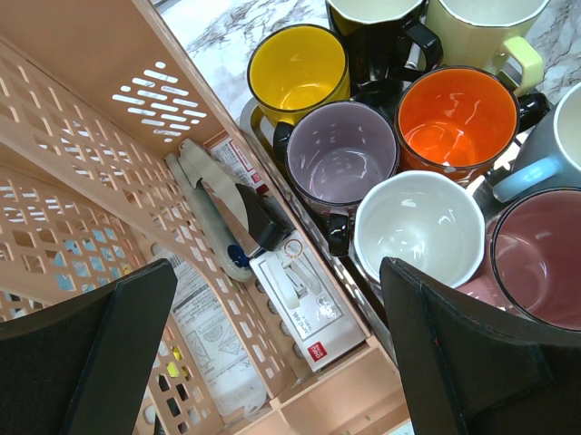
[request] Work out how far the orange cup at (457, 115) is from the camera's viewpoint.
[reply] 0.320 m
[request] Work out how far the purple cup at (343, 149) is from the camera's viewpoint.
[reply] 0.349 m
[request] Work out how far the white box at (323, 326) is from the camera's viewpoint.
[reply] 0.295 m
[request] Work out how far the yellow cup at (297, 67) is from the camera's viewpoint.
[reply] 0.355 m
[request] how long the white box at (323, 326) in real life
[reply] 0.102 m
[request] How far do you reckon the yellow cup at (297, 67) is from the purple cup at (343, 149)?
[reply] 0.095 m
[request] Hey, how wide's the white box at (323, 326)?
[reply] 0.050 m
